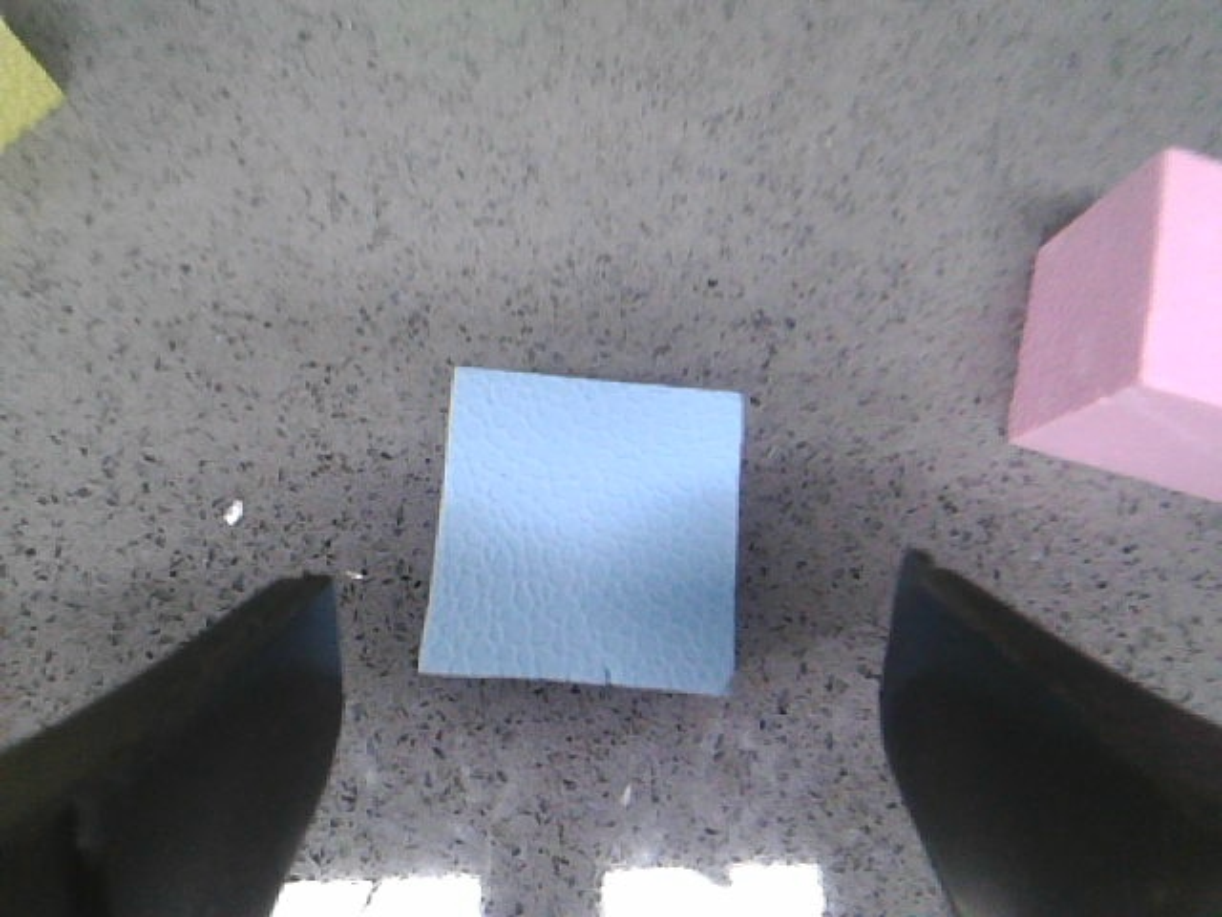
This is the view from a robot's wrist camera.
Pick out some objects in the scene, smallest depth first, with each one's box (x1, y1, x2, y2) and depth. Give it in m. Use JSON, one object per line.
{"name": "light blue cube", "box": [420, 369, 745, 693], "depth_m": 0.183}
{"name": "pink block", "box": [1010, 149, 1222, 501], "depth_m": 0.210}
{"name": "yellow block", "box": [0, 19, 63, 149], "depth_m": 0.253}

